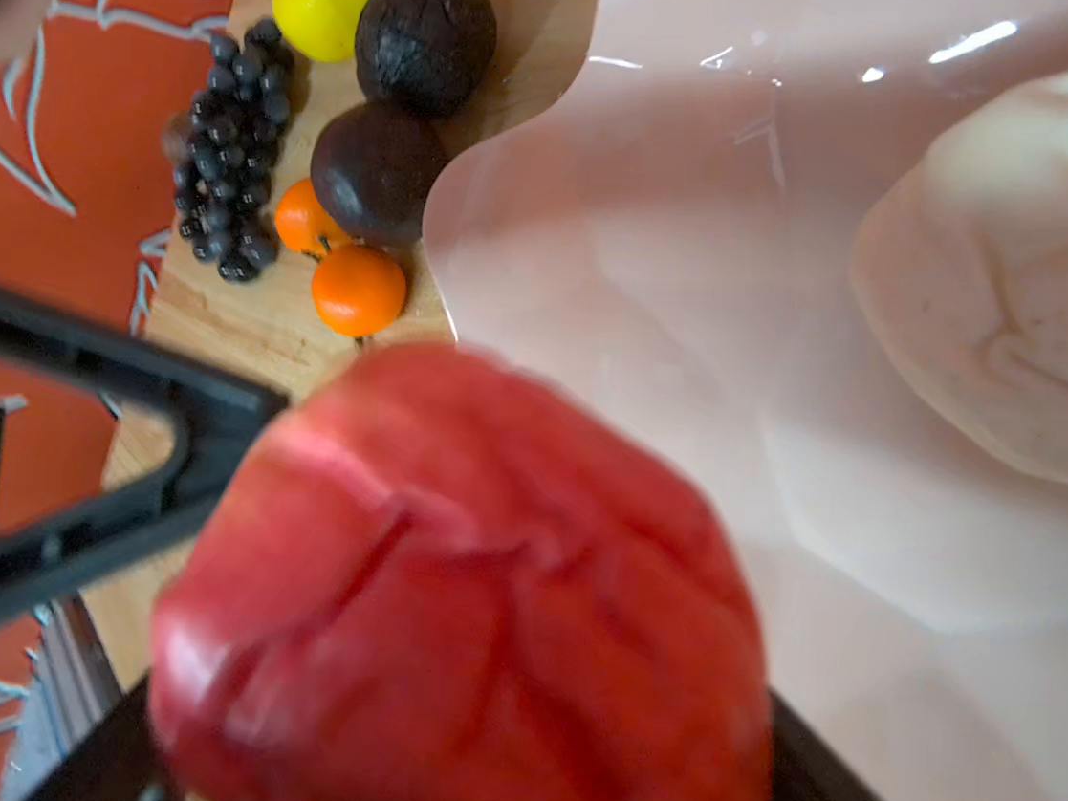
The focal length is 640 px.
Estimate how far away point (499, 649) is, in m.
0.061
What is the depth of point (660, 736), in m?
0.060
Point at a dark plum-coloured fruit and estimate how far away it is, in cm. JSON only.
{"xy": [377, 162], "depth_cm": 26.5}
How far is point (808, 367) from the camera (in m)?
0.170
